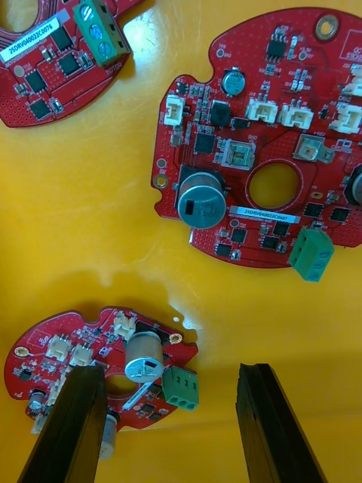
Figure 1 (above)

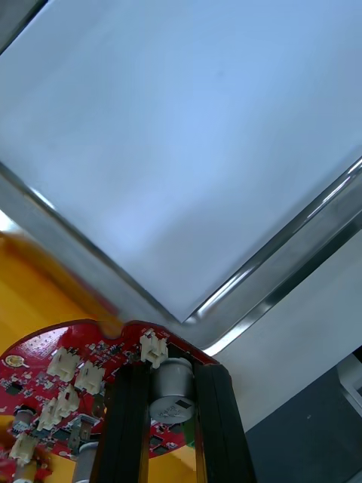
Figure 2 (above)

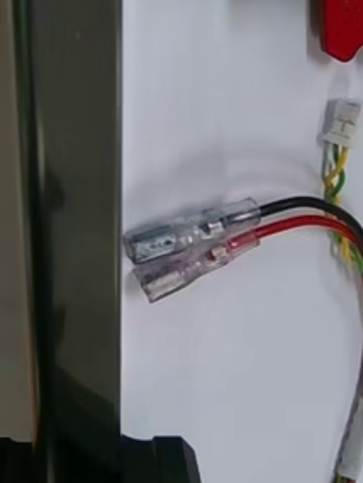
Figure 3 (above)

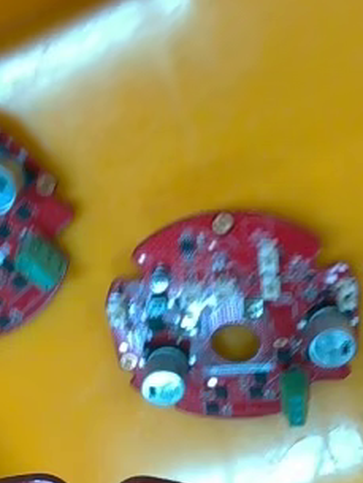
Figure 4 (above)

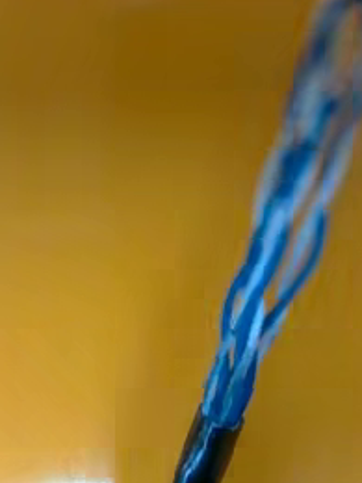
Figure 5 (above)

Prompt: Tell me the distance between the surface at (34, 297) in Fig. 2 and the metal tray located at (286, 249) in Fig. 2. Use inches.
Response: 7.0 inches

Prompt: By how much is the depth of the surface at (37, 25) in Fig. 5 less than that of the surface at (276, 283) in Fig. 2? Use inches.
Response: 4.5 inches

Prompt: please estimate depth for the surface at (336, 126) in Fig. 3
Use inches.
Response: 6.2 inches

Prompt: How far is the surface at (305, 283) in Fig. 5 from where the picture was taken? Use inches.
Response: 4.2 inches

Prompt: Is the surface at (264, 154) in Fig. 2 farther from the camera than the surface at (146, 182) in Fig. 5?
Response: yes

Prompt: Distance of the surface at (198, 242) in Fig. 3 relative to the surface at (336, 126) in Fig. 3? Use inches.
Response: 1.6 inches

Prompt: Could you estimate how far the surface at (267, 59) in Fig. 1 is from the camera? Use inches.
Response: 3.6 inches

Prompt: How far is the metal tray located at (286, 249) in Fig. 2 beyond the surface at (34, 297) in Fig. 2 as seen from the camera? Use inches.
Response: 1.2 inches

